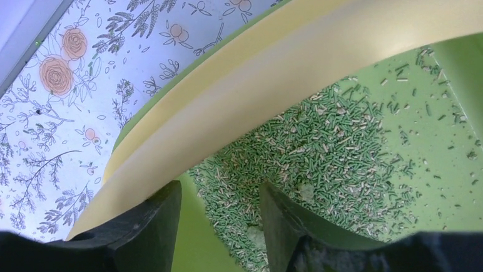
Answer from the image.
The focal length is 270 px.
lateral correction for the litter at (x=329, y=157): right
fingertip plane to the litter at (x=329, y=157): 5.9 centimeters
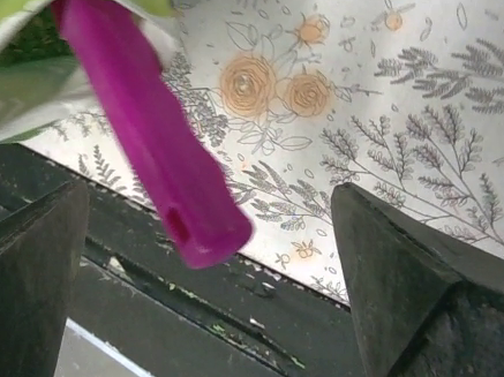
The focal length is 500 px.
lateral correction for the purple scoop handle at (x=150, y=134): left
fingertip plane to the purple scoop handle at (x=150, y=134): 2.9 centimeters
